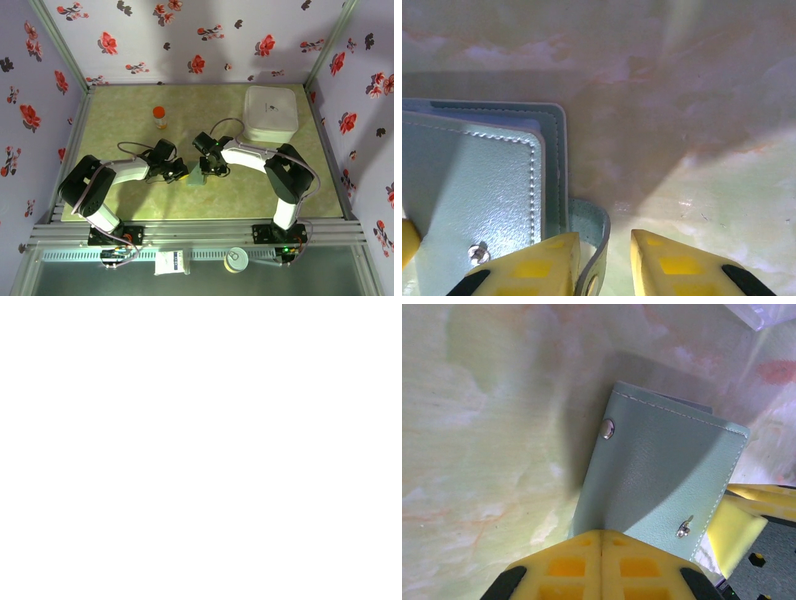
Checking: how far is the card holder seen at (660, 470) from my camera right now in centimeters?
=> 9cm
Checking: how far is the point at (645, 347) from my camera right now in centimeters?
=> 9cm
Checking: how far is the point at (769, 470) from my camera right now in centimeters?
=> 31cm
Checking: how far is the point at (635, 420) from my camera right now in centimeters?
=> 8cm
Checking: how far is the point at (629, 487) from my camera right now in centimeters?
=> 9cm
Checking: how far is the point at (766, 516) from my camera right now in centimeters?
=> 11cm
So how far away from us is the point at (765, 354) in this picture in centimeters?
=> 16cm
